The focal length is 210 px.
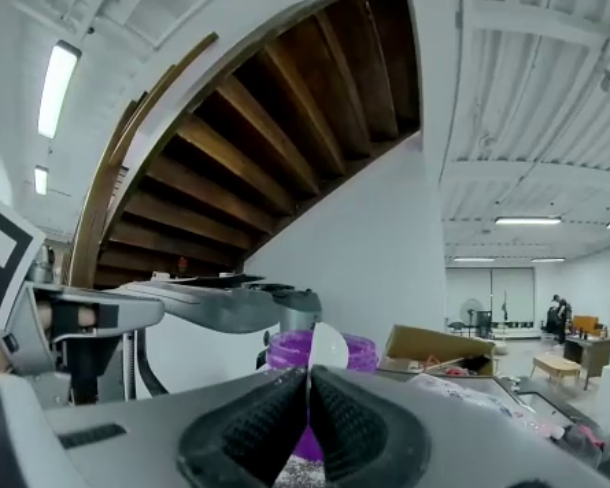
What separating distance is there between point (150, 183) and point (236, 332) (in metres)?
1.07

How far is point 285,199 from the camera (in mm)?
1685

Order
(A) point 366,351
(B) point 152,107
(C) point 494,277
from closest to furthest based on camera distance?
1. (A) point 366,351
2. (B) point 152,107
3. (C) point 494,277

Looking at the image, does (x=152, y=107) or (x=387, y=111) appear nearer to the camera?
(x=152, y=107)

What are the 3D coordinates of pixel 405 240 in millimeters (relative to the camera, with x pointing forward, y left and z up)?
(1501, -773, 37)

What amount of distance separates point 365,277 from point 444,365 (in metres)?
0.88

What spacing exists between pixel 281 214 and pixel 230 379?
4.903 feet

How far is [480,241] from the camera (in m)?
3.23

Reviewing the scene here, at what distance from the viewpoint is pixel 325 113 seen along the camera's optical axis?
1249mm

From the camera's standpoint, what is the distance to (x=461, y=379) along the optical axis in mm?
425

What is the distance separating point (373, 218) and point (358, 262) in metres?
0.37

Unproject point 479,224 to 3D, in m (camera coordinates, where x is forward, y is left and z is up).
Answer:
(2.952, -3.017, 0.419)

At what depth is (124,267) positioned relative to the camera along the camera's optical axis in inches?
49.96

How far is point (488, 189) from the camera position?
2.17 m

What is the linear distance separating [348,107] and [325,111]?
15.0 cm

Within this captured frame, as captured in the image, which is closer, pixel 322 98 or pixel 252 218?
pixel 322 98

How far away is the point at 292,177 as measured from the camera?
59.75 inches

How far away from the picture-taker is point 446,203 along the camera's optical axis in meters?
2.72

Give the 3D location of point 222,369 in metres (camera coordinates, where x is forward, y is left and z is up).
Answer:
(0.464, 0.220, -0.324)

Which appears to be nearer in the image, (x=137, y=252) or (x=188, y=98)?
(x=188, y=98)

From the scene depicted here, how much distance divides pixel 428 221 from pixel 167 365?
1756 millimetres

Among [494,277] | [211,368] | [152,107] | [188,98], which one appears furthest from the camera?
[494,277]

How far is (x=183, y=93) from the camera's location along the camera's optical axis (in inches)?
32.19
